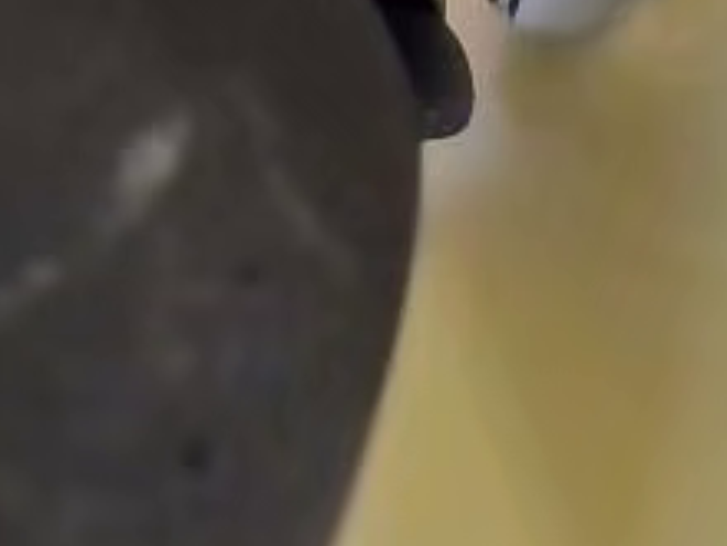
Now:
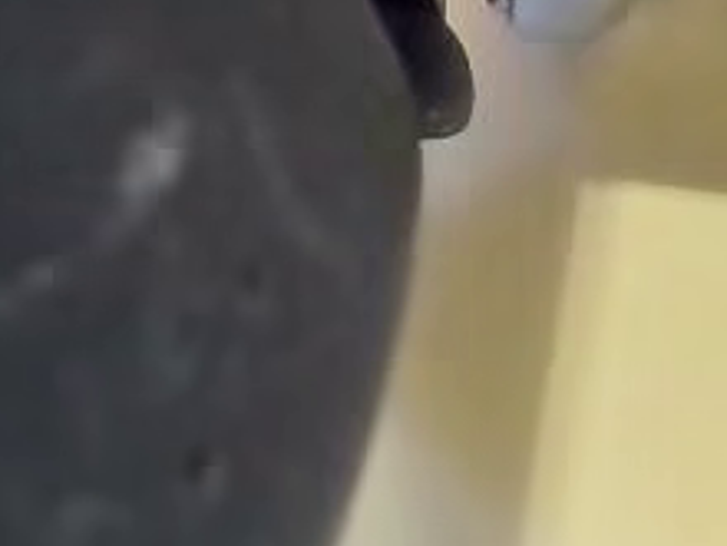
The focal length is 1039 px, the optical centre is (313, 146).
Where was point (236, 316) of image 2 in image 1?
on the gripper
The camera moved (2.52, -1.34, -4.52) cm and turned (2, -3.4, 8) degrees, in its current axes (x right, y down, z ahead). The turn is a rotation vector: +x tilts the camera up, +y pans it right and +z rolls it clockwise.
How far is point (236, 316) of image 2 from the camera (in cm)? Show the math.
Same point in image 1: it moves with the camera, so can't triangulate
Depth by eye: about 5.3 cm
